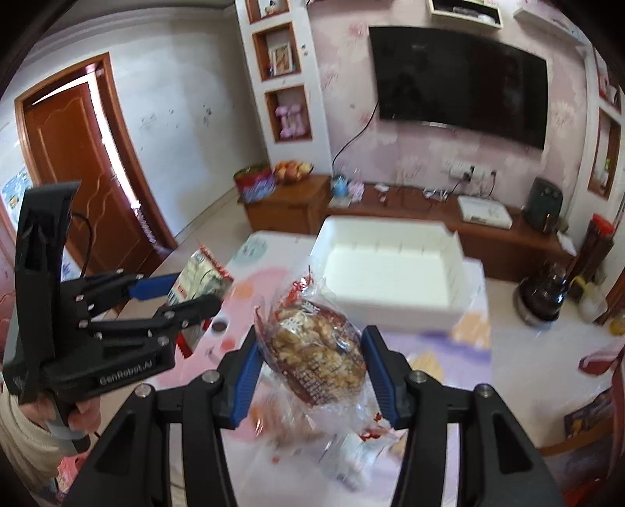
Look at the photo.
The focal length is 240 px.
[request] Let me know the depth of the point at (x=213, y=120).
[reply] 82.8 inches.
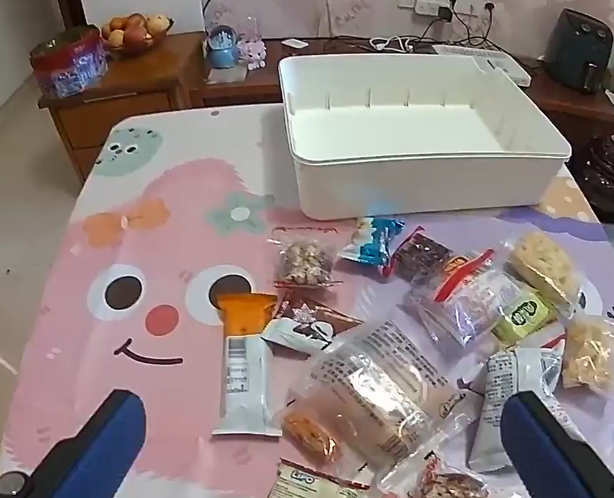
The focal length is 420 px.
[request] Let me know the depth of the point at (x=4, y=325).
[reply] 45.2 inches.
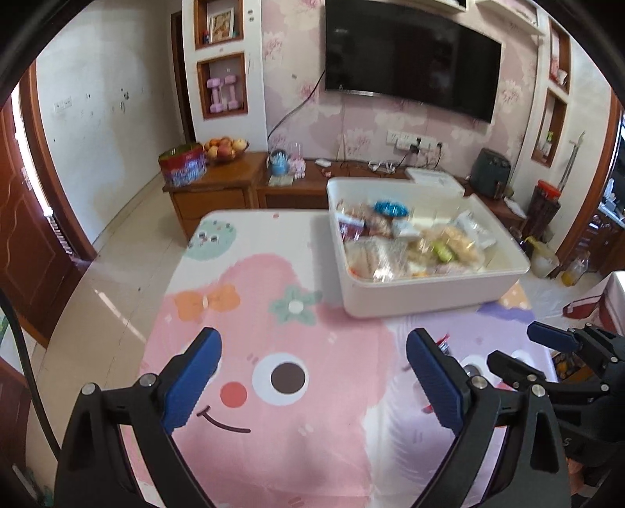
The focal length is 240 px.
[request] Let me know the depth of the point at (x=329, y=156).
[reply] 56.1 inches.
